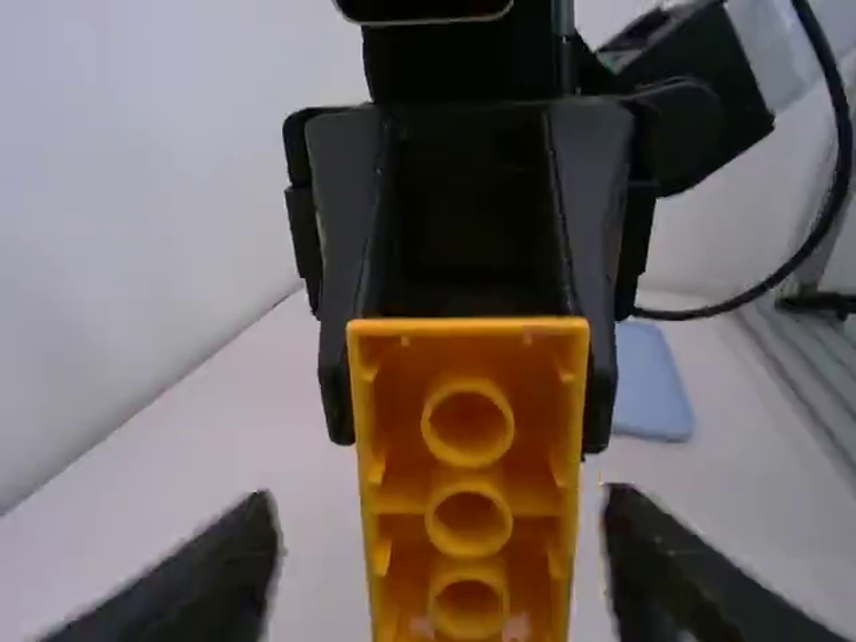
Right now, the yellow block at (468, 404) is 0.03 metres from the gripper tips.
